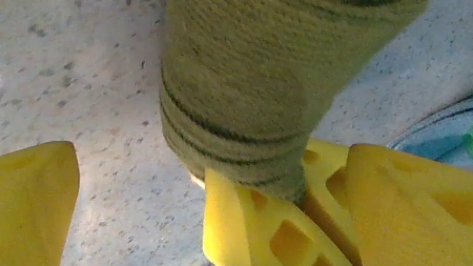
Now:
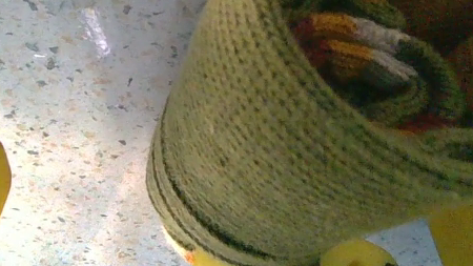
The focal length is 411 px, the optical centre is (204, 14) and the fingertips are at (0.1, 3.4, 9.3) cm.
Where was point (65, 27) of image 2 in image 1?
[75, 41]
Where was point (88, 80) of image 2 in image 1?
[105, 80]
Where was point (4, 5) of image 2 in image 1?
[12, 44]
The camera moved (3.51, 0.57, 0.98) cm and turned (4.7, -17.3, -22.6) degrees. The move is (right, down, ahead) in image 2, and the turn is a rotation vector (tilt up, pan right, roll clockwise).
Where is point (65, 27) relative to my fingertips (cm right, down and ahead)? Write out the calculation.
In image 1: (75, 41)
Lens distortion: small
Corrected for the turn = (75, 41) rotated by (-4.7, 17.3, 22.6) degrees = (193, 46)
Shift in x = 193 - 65 = 128 px
Pixels from centre = 193 - 204 = -11 px
Depth = (focal length · move right - pixels from centre · move ahead) / shift = (411 · 3.51 - (-11) · 0.98) / 128 = (1442.61 - (-10.78)) / 128 = 1453.39 / 128 = 11.4 cm
Right of the camera = (x - centre x) · depth / focal length = (65 - 204) · 11.4 / 411 = -3.9 cm
Down from the camera = (y - centre y) · depth / focal length = (27 - 14) · 11.4 / 411 = 0.4 cm
Offset = (right, down, depth) - fingertips = (-3.9, 0.4, 11.4) - (0.1, 3.4, 9.3) = (-4.0, -3.0, 2.1) cm
Would closing now pinch that exact spot? no
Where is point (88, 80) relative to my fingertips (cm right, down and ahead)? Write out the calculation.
In image 1: (105, 80)
Lens distortion: small
Corrected for the turn = (105, 80) rotated by (-4.7, 17.3, 22.6) degrees = (204, 93)
Shift in x = 204 - 88 = 116 px
Pixels from centre = 204 - 204 = 0 px
Depth = (focal length · move right - pixels from centre · move ahead) / shift = (411 · 3.51 - 0 · 0.98) / 116 = (1442.61 - 0) / 116 = 1442.61 / 116 = 12.4 cm
Right of the camera = (x - centre x) · depth / focal length = (88 - 204) · 12.4 / 411 = -3.5 cm
Down from the camera = (y - centre y) · depth / focal length = (80 - 14) · 12.4 / 411 = 2.0 cm
Offset = (right, down, depth) - fingertips = (-3.5, 2.0, 12.4) - (0.1, 3.4, 9.3) = (-3.6, -1.4, 3.1) cm
Would closing now pinch that exact spot? no
